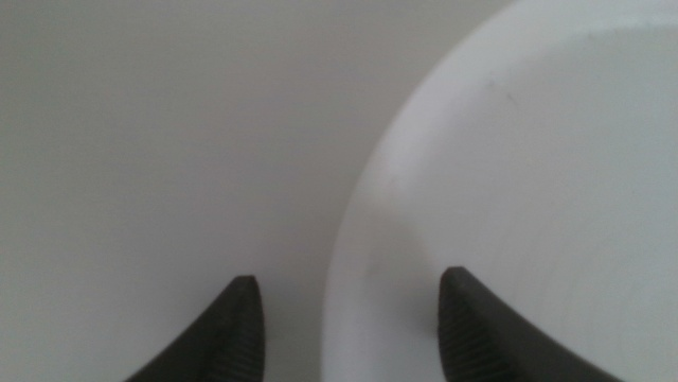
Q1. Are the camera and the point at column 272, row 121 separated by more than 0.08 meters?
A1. Yep

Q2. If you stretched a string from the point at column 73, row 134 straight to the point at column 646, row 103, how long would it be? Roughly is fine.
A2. About 0.16 meters apart.

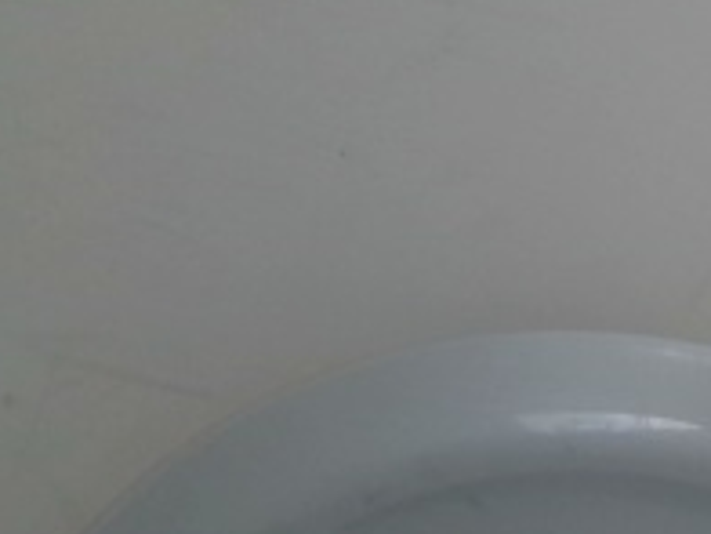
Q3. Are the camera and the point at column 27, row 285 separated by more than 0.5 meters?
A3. Nope

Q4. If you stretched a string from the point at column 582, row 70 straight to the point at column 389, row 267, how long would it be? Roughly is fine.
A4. About 0.09 meters apart.

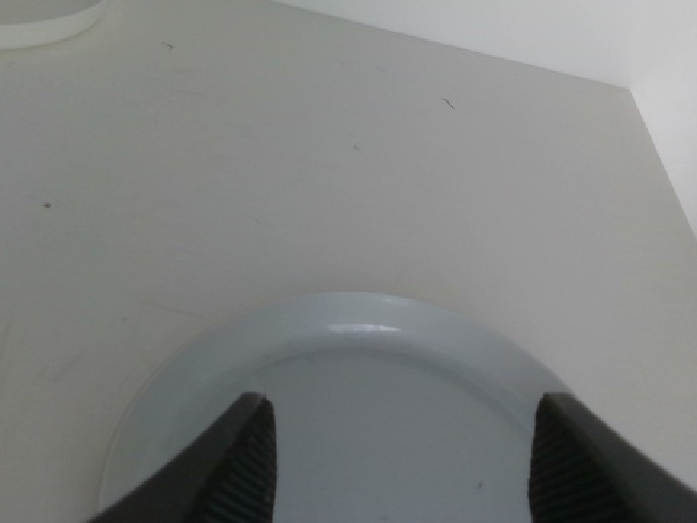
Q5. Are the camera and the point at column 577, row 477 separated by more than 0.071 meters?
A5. Yep

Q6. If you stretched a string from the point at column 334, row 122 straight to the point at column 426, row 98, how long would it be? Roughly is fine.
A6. About 0.09 meters apart.

